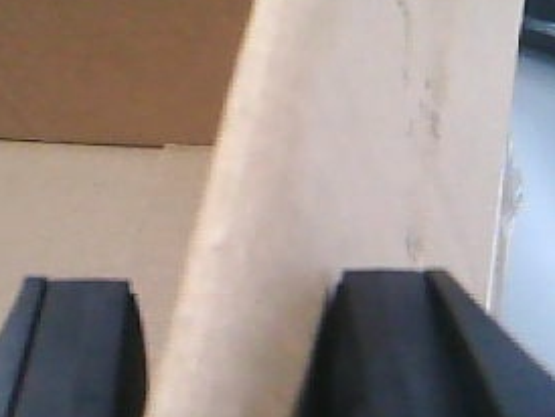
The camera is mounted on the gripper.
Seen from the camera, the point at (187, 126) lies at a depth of 35.6 cm.
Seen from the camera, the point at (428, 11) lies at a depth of 18.3 cm.
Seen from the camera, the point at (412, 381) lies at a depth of 9.5 cm.
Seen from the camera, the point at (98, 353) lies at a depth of 9.4 cm.
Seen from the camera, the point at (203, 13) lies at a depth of 30.1 cm.
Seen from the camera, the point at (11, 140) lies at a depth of 38.2 cm.
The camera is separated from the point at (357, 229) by 13.2 cm.
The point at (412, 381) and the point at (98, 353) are 2.9 cm apart.
